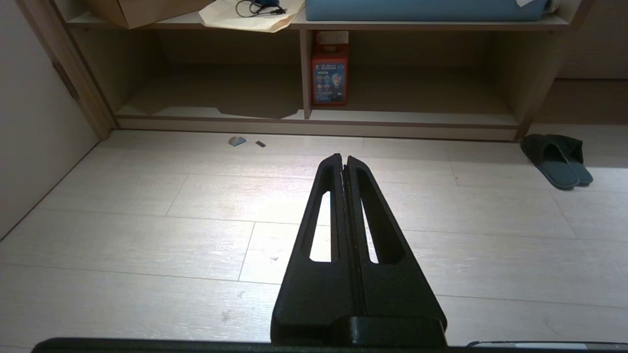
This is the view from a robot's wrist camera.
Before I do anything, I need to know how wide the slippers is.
0.172 meters
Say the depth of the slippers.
1.101 meters
